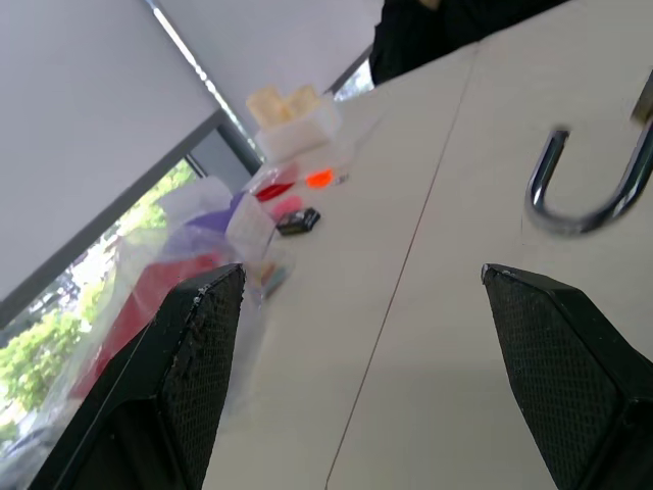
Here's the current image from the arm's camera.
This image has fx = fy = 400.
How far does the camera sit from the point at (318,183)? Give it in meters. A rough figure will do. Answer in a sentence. Measured from the camera, the point at (318,183) is 0.51 meters away.
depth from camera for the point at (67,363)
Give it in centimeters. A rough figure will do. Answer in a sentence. The point at (67,363) lies at roughly 37 centimeters from the camera.
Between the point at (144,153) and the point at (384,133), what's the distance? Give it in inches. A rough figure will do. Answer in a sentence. A straight line from the point at (144,153) to the point at (384,133) would be 20 inches long.
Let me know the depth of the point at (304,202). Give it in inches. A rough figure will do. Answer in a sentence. In camera coordinates, the point at (304,202) has a depth of 19 inches.
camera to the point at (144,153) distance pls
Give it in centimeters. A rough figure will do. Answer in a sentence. In this image, the depth of the point at (144,153) is roughly 78 centimeters.
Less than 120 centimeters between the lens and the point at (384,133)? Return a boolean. true
